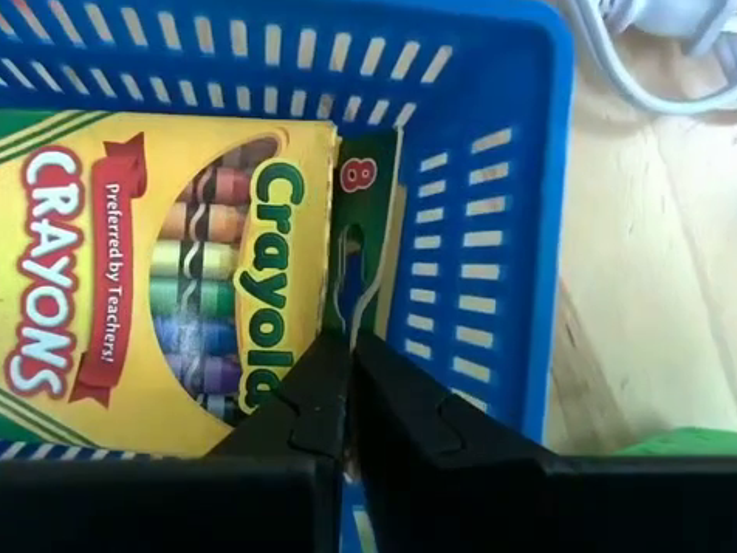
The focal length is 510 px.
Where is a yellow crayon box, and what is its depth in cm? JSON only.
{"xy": [99, 310], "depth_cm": 10.7}
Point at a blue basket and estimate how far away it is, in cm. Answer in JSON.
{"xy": [454, 72], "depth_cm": 10.4}
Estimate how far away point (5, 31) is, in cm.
9.7
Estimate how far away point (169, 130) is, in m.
0.109
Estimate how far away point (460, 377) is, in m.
0.110
